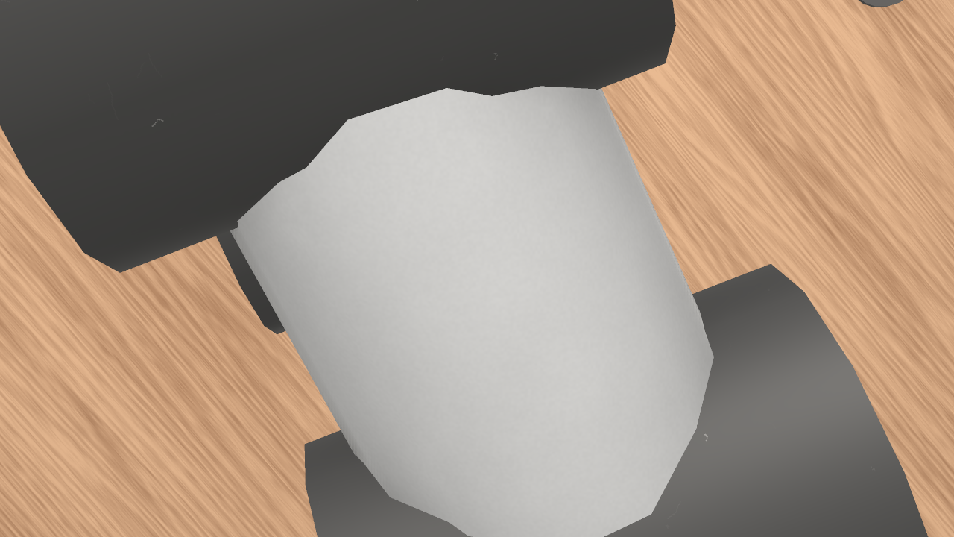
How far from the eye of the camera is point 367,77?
0.741ft

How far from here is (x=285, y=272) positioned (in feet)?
0.829

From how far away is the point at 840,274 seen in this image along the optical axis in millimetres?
594

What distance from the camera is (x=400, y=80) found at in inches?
9.00

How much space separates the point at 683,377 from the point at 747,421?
14 mm

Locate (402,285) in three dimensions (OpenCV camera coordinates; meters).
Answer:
(-0.012, 0.003, 0.243)

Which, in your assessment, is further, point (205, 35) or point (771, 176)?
point (771, 176)

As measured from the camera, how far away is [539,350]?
24.9 centimetres

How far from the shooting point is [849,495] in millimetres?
259

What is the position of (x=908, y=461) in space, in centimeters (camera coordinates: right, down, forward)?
(17.1, 7.6, 60.0)

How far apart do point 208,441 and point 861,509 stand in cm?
37.1

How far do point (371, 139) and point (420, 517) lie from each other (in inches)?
2.87

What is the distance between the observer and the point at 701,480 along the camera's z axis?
0.263 meters

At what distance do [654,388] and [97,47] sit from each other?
10.9 centimetres

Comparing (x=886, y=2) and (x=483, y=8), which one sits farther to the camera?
(x=886, y=2)

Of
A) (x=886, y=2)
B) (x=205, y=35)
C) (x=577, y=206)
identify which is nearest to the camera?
(x=205, y=35)

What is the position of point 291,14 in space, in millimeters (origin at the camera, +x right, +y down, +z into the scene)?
(-26, -36, 216)

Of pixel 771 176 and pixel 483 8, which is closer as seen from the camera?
pixel 483 8

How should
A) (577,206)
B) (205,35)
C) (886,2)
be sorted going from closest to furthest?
(205,35)
(577,206)
(886,2)

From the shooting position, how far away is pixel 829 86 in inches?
23.20

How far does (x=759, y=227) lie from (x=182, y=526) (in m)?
0.253

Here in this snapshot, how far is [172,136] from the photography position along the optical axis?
0.223 metres
